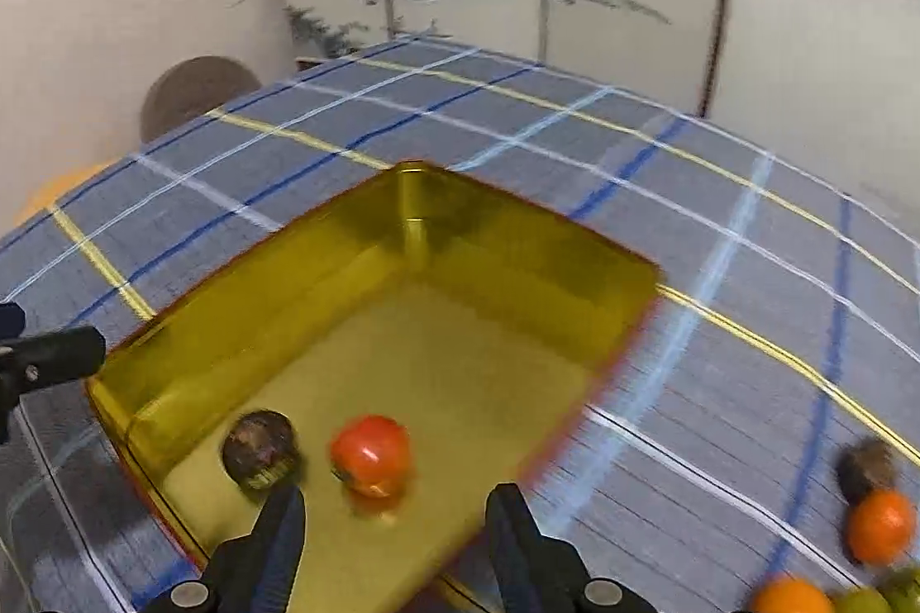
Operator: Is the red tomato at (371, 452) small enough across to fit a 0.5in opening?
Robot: no
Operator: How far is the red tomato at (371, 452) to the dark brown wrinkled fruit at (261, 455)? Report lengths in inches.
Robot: 2in
